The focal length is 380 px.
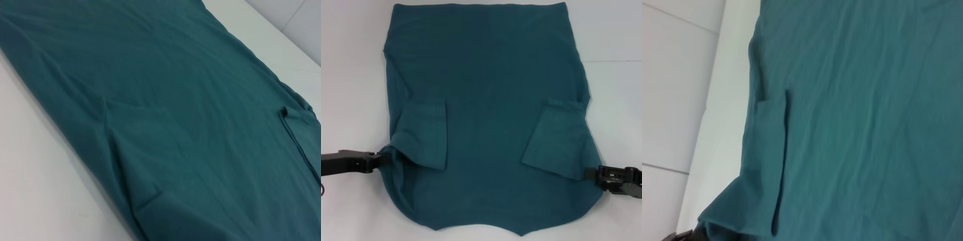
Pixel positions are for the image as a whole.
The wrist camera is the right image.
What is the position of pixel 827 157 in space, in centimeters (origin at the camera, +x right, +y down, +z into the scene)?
(2.4, 3.7, 37.4)

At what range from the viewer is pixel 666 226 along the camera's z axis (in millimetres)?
882

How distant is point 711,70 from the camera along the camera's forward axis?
3.358 feet

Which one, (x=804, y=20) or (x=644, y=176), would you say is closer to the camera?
(x=804, y=20)

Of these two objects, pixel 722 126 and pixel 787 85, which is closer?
pixel 787 85

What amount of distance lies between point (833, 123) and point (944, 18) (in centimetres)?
14.6

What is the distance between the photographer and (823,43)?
459 millimetres

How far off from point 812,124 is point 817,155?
0.043 metres

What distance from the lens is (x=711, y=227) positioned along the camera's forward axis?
0.466 meters

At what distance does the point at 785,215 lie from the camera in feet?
1.359

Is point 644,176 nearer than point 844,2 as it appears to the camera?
No

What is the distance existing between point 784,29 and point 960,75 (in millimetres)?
377

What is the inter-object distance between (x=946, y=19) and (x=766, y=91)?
334mm

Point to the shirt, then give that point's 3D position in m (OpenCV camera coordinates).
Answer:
(894, 100), at (0.075, -0.017, 0.312)

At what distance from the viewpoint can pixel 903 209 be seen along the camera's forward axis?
0.266 metres

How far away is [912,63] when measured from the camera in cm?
30.6

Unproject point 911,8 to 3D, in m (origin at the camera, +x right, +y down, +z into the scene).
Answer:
(0.094, -0.095, 0.329)

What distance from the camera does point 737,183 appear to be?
1.644ft
